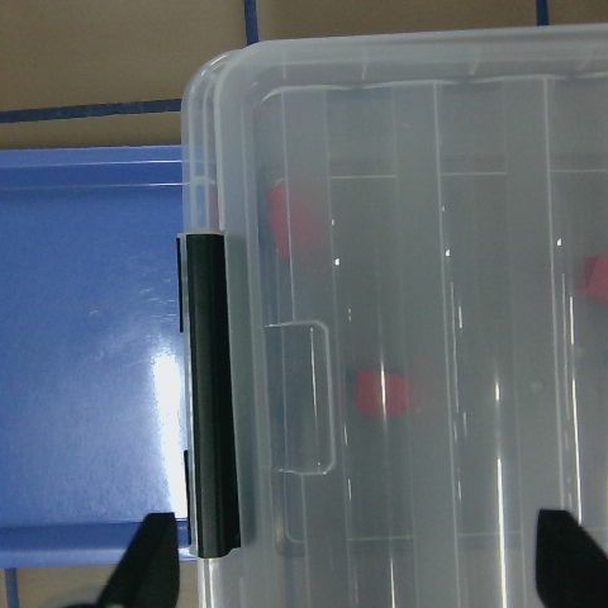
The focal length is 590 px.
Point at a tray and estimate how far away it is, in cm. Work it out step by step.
Pixel: (58, 369)
Edges: (45, 149), (55, 564)
Size in the image = √((55 − 45)² + (564 − 149)²) = 415 px
Actual size ≈ 33.2 cm
Distance = focal length × actual size ÷ size in the image = 590 × 33.2 ÷ 415 = 47.2 cm
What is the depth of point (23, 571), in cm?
48.9
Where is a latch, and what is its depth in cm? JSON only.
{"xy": [210, 393], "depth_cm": 31.7}
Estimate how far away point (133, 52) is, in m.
0.487
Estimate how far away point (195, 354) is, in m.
0.316
